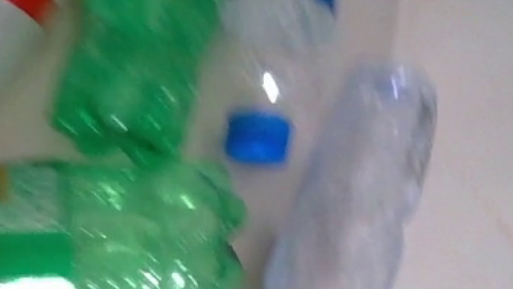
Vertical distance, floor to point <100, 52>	4.9 cm.
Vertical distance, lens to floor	26.1 cm.
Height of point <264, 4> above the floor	4.8 cm.
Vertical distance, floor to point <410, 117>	5.2 cm.
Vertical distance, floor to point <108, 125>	4.1 cm.
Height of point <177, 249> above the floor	4.8 cm.
